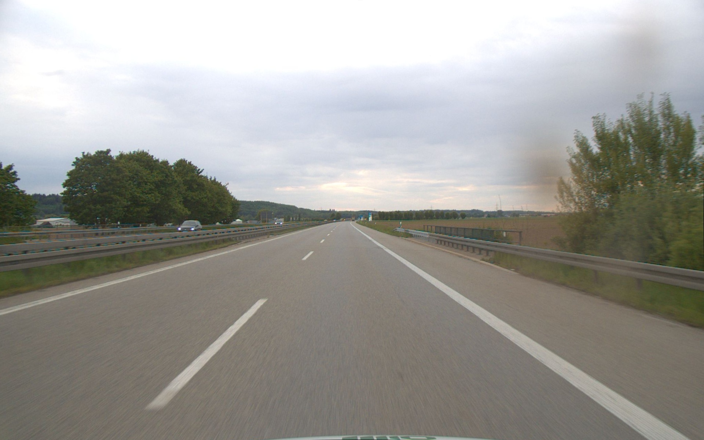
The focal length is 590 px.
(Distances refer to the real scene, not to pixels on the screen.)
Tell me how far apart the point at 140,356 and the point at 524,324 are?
5510mm

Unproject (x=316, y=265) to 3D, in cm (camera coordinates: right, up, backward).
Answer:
(-141, -161, -2046)

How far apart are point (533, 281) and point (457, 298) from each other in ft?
15.6

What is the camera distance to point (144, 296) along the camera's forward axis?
38.8 ft

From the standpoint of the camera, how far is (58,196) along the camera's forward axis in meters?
69.4

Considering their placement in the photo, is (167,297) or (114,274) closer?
(167,297)

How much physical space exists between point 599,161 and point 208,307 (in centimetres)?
2154

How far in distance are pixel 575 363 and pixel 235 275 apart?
38.4 feet

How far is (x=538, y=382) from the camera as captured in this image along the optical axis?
570 cm

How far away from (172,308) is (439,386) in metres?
6.13

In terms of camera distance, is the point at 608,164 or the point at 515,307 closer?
the point at 515,307

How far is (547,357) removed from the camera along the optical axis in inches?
268

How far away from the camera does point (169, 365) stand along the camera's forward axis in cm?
626

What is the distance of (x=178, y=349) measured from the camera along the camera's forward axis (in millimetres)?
7001

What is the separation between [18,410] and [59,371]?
1234 millimetres

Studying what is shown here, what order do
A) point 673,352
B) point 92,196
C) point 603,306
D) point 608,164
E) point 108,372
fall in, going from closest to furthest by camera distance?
point 108,372, point 673,352, point 603,306, point 608,164, point 92,196

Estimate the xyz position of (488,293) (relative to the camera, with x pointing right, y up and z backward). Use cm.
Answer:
(285, -160, -1291)

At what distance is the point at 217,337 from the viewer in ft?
25.6

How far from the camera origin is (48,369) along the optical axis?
6072mm

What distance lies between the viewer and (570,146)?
28.5 m

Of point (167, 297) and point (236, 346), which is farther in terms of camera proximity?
point (167, 297)

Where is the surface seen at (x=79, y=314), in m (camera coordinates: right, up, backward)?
(-4.50, -1.50, -9.57)

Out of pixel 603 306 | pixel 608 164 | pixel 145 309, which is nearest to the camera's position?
pixel 145 309
